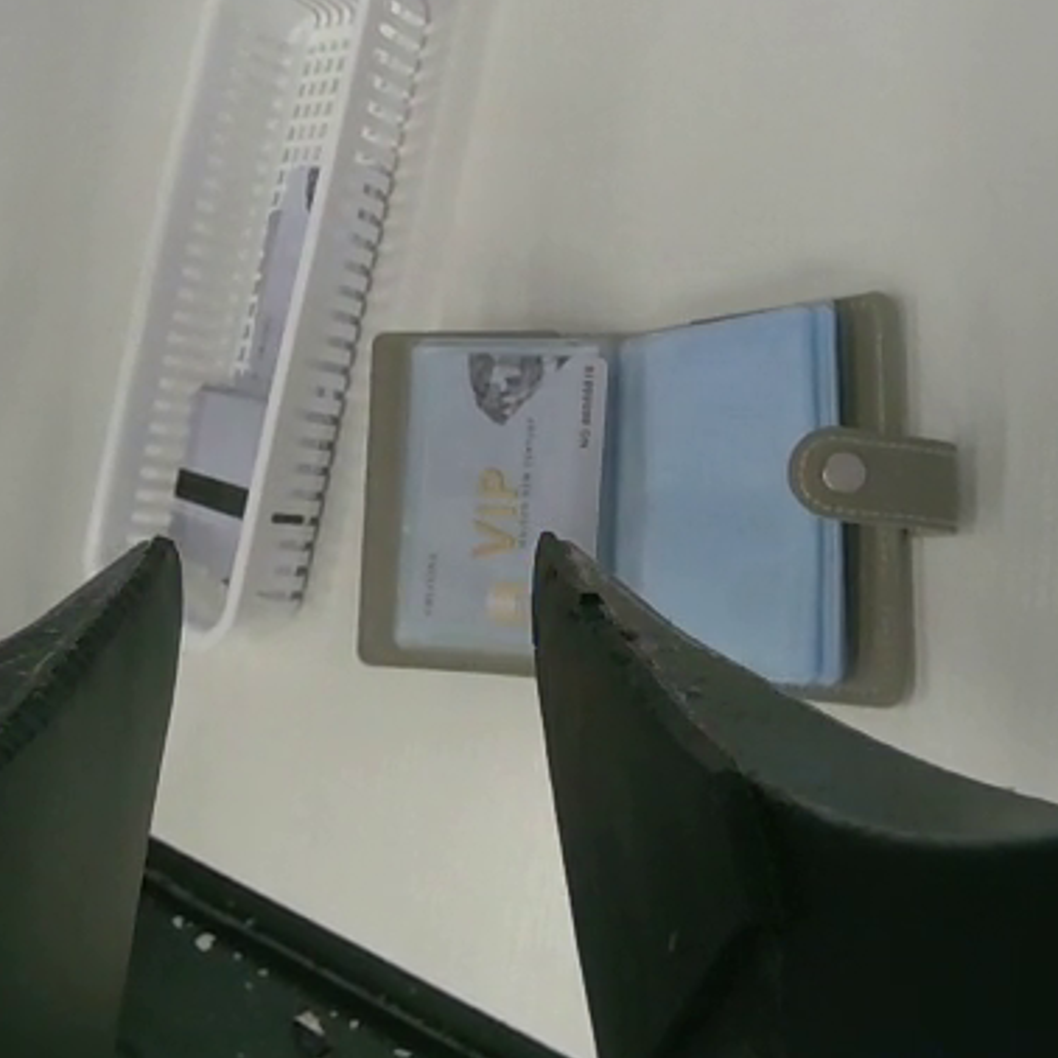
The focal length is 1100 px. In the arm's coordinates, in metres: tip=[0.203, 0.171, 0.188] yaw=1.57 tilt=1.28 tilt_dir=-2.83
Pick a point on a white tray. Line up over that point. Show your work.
White tray: pixel (306, 65)
Where the gripper would land: (847, 630)
Gap right in the picture ≈ -0.206 m
Gap up in the picture ≈ 0.248 m
Picture right, in the arm's axes = (cos(yaw), sin(yaw)) = (cos(1.57), sin(1.57)) = (0.001, 1.000)
Picture up, in the arm's axes = (-sin(yaw), cos(yaw)) = (-1.000, 0.001)
Move = gap right · picture right + gap up · picture up = -0.206 · (0.001, 1.000) + 0.248 · (-1.000, 0.001) = (-0.248, -0.206) m
Target = tip + move = (0.203, 0.171) + (-0.248, -0.206) = (-0.045, -0.035) m
Length of the move = √((-0.248)² + (-0.206)²) = 0.322 m
Lined up before the move (within 0.02 m)? 0.322 ≥ 0.02, so no
